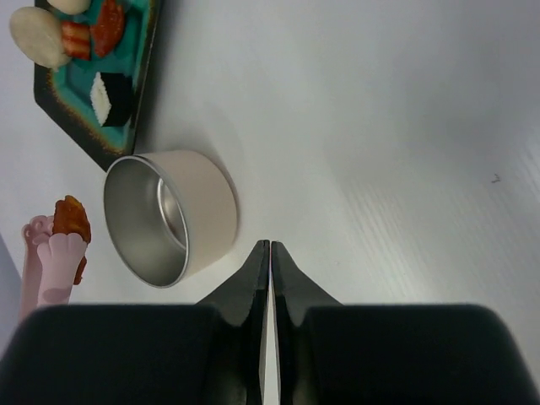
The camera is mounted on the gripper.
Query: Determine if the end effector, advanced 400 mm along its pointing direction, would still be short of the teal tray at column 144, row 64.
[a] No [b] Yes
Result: a
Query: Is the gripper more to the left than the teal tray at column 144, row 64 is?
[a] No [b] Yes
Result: a
